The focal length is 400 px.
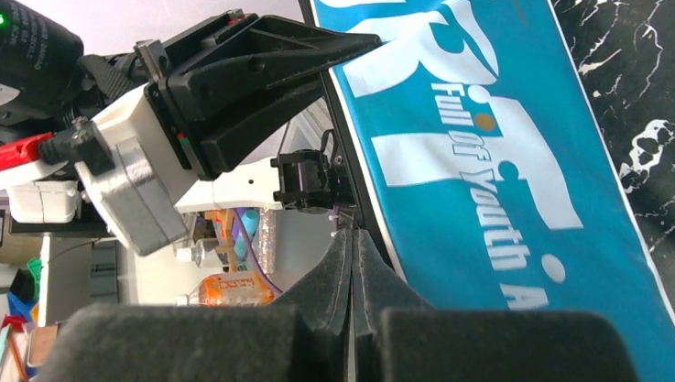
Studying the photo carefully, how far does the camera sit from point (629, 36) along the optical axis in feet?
1.024

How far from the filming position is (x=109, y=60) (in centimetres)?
24.6

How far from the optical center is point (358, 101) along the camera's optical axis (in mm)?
206

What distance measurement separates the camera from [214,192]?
529 mm

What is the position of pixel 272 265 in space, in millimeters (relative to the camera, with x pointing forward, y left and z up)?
(910, 146, -168)

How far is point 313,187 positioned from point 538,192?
357 mm

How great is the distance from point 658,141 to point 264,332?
371 millimetres

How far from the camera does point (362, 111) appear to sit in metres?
0.202

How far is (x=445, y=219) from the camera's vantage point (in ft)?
0.585

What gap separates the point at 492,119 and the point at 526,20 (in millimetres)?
106

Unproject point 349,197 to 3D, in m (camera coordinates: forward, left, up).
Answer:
(0.598, -0.019, -0.009)

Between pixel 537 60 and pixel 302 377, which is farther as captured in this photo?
pixel 537 60

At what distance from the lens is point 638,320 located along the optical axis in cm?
18.9

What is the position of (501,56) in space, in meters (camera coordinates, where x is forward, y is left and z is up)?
(0.253, -0.108, 0.089)

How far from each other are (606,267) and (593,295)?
0.022 meters

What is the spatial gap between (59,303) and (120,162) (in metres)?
0.910

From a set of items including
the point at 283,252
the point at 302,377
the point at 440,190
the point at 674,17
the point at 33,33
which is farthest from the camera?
the point at 283,252

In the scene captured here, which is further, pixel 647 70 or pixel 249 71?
pixel 647 70

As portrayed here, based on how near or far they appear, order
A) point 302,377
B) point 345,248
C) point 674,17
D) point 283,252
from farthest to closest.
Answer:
point 283,252, point 674,17, point 345,248, point 302,377

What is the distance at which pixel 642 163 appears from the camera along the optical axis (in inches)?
11.97

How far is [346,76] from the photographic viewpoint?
21.7cm

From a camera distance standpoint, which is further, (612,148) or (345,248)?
(612,148)

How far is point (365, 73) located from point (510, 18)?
0.430 ft
